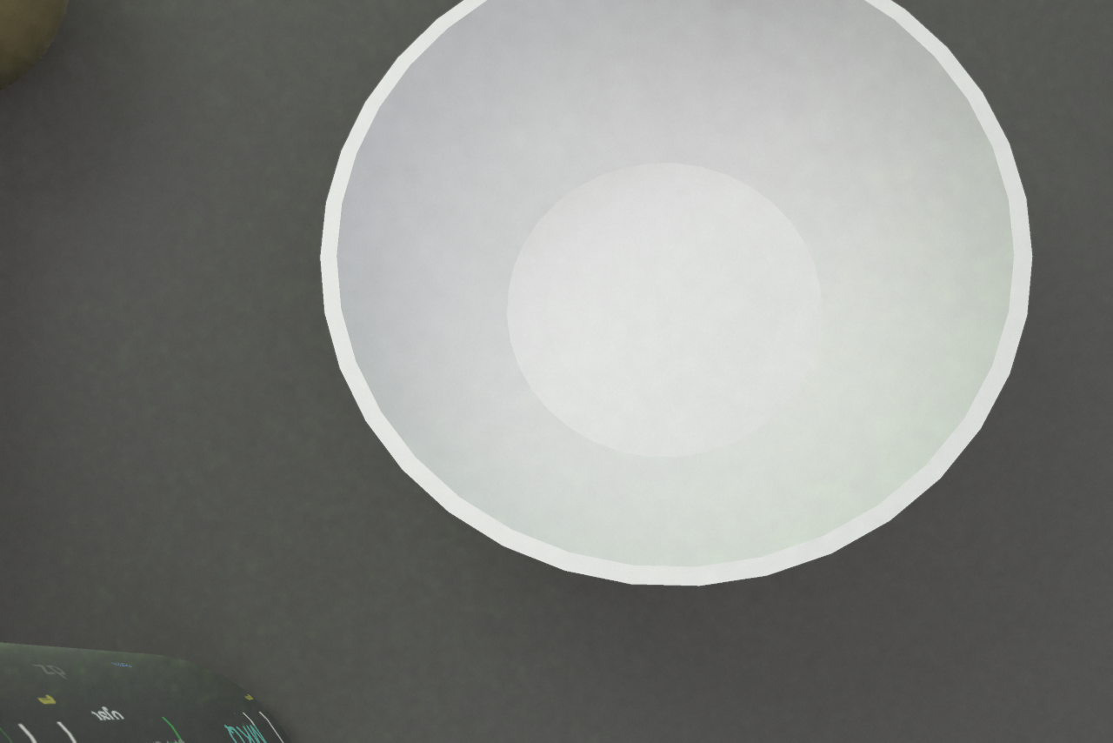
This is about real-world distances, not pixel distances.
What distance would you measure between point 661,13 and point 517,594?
0.401 ft

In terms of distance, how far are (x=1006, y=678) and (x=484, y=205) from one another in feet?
0.459

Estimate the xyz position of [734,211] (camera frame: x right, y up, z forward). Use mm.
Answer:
(39, 35, 228)

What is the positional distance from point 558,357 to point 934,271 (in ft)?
0.251

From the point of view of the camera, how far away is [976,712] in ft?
0.650

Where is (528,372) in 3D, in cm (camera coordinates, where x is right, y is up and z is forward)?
(-0.6, 0.0, 22.0)

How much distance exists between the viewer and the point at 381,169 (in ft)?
0.666

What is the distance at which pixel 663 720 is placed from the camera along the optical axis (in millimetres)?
202

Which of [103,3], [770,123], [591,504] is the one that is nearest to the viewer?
[591,504]

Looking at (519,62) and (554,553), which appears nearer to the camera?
(554,553)

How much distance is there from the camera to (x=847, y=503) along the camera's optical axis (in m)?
0.180

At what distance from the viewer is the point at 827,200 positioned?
22.0cm

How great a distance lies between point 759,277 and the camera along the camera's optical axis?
0.223m

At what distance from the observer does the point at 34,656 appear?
0.491ft

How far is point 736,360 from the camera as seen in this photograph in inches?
8.58

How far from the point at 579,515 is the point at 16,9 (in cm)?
16.1

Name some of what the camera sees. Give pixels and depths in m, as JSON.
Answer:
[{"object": "bowl", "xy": [676, 276], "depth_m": 0.224}]
